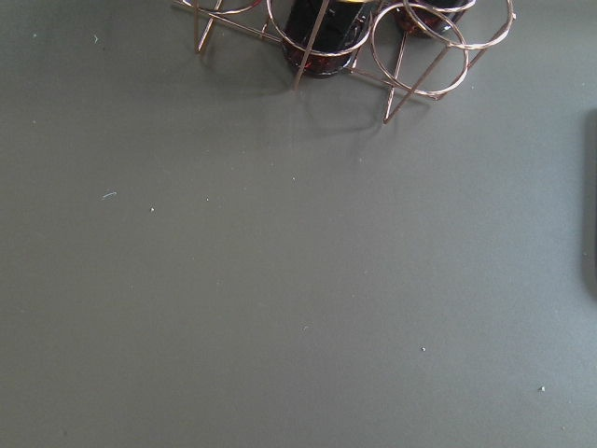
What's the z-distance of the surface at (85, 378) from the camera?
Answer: roughly 30.0 cm
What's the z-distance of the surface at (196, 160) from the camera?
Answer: roughly 35.5 cm
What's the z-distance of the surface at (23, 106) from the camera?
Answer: roughly 33.6 cm
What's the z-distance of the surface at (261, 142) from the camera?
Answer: roughly 37.1 cm
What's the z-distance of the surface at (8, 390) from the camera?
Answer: roughly 28.9 cm
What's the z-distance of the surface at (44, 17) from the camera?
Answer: roughly 35.7 cm
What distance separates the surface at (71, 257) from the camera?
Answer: roughly 31.7 cm
